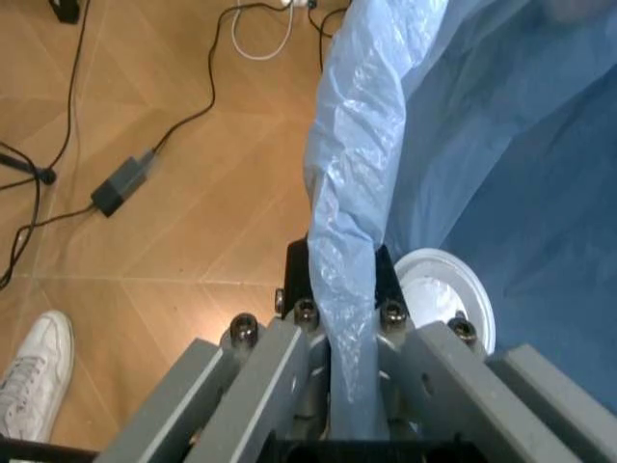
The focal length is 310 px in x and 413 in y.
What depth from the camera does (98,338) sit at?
2.306ft

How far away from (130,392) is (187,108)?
584mm

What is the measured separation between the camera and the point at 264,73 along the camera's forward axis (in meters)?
0.977

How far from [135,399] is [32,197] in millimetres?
482

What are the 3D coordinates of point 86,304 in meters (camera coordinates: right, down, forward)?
(-0.520, 0.127, 0.721)

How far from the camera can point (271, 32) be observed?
103.1 cm

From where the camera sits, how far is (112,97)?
89.2 cm

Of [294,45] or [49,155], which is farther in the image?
[294,45]

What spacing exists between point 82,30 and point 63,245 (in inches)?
21.21

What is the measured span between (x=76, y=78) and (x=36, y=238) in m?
0.377

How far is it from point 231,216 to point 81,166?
16.30 inches

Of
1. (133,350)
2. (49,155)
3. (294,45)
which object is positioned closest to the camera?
(133,350)

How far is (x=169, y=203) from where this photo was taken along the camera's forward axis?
32.15 inches

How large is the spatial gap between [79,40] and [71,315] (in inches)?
25.40

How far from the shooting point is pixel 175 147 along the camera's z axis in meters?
0.867

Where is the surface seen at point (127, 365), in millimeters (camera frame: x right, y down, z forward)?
(-407, 225, 694)

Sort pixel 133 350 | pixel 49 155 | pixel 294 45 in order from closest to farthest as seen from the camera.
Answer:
pixel 133 350 → pixel 49 155 → pixel 294 45

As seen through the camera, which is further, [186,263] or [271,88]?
[271,88]

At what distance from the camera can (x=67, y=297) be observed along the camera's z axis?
720 mm

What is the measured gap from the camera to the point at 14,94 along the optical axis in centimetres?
86.0

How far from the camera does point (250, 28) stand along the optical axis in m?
1.027

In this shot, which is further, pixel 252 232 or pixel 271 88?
pixel 271 88

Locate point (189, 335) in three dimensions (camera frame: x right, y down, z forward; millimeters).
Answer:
(-279, 182, 729)
